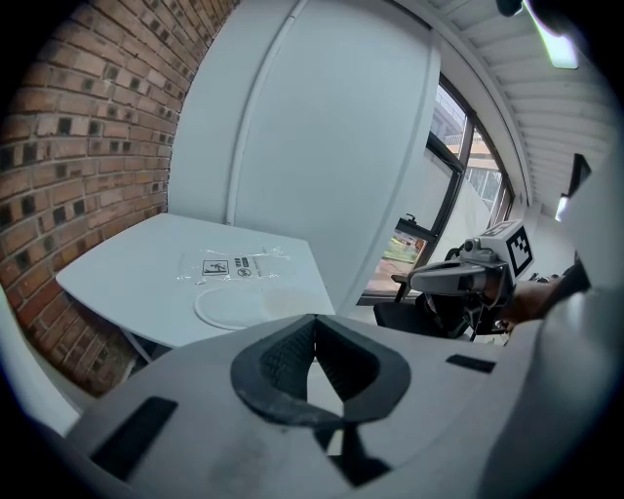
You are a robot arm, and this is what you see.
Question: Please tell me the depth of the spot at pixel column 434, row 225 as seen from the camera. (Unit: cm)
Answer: 149.6 centimeters

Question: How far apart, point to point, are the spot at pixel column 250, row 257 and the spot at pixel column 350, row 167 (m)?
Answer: 0.694 meters

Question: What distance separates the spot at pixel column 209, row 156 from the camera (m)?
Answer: 0.583 meters

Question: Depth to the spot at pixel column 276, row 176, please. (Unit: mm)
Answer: 702 millimeters

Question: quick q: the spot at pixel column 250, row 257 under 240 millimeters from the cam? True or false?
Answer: false

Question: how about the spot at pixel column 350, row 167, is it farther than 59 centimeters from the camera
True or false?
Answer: true

